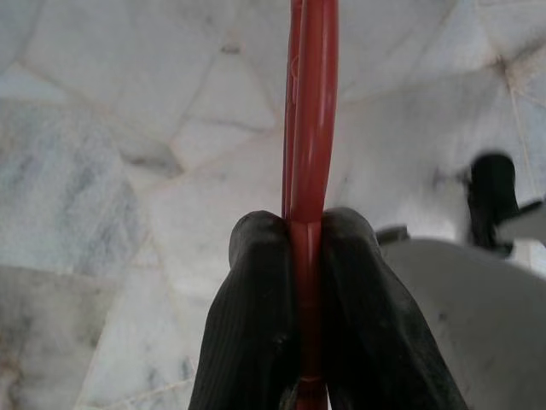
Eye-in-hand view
Let me know the depth of the surface at <397, 67>.
0.586 m
Taking 1.5 m as the threshold, is the surface at <270, 120> beyond it from the camera?
nope
Find the distance between the surface at <403, 181> and the surface at <270, 120>.
0.258 m
which one is more distant the surface at <215, 330> or the surface at <403, 181>
the surface at <403, 181>
How far is the surface at <251, 38> away from the surface at <26, 67>?
0.425 m
Which is the more distant of the surface at <298, 155> and the surface at <251, 38>?
the surface at <251, 38>
How far does the surface at <26, 67> lie from the point of view of this shot?
0.637 m
